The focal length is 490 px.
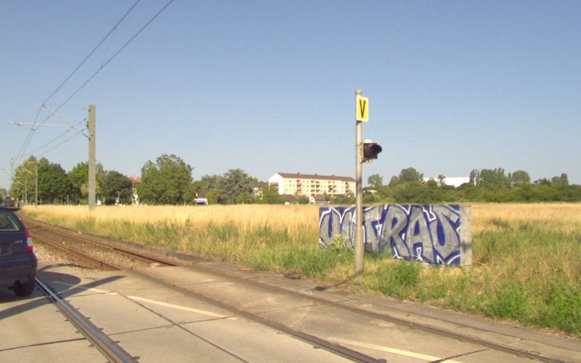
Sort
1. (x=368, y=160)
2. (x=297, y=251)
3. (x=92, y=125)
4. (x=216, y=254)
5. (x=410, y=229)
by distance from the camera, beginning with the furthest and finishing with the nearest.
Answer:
(x=92, y=125) > (x=216, y=254) > (x=297, y=251) > (x=410, y=229) > (x=368, y=160)

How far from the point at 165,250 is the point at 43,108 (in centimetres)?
1697

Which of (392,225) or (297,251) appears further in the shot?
(297,251)

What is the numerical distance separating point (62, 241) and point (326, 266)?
4702 mm

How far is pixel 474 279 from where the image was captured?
7822 mm

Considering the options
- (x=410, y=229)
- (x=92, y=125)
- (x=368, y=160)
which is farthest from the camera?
(x=92, y=125)

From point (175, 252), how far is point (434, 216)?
7956 millimetres

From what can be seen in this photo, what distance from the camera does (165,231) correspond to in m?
15.4

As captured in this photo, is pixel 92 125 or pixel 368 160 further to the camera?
pixel 92 125

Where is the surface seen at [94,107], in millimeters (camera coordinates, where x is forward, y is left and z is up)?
(28696, 11813, 4325)

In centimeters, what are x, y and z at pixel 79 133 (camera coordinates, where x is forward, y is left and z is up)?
(2820, 1259, 279)

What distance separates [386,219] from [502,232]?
380cm

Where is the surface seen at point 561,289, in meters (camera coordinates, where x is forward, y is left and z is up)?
(7.12, -3.69, -1.45)

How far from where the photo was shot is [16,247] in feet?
19.6

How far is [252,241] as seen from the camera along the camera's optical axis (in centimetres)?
1230

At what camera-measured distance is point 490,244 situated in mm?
10957

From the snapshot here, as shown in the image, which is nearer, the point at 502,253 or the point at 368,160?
the point at 368,160

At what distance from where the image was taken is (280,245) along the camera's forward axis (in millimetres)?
12845

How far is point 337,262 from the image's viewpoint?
32.0 feet

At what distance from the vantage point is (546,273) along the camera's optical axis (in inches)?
291

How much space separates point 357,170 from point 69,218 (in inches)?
1131

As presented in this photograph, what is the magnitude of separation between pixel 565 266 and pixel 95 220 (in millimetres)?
21409

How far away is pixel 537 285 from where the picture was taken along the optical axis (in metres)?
7.38
